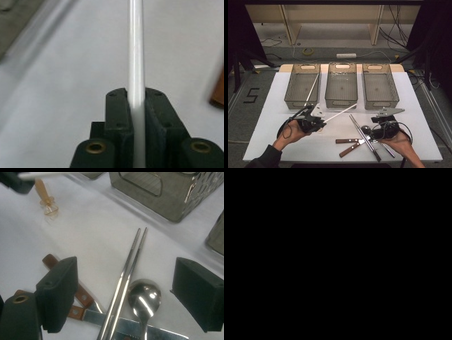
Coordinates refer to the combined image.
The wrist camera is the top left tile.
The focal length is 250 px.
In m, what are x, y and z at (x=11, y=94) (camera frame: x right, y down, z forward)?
(-0.081, 0.008, 0.198)

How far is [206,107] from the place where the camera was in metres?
0.181

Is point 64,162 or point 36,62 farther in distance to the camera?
point 36,62

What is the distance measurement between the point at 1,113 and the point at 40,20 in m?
0.087

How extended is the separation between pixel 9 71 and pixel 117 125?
15.5 centimetres

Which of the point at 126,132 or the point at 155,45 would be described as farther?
the point at 155,45

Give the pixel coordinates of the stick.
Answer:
(135,41)

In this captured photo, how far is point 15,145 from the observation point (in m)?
0.184

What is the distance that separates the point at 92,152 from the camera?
0.223 ft

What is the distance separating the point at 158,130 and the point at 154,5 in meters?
0.162

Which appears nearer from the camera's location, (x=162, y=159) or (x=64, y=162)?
(x=162, y=159)

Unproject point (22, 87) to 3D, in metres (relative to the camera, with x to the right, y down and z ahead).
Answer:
(-0.072, 0.003, 0.200)

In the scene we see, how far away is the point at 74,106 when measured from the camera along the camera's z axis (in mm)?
190

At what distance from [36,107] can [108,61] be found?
6.8 centimetres

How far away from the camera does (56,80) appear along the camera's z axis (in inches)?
7.84

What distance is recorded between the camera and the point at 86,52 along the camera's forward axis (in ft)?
0.672

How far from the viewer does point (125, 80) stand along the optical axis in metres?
0.193

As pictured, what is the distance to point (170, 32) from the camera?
0.204 m
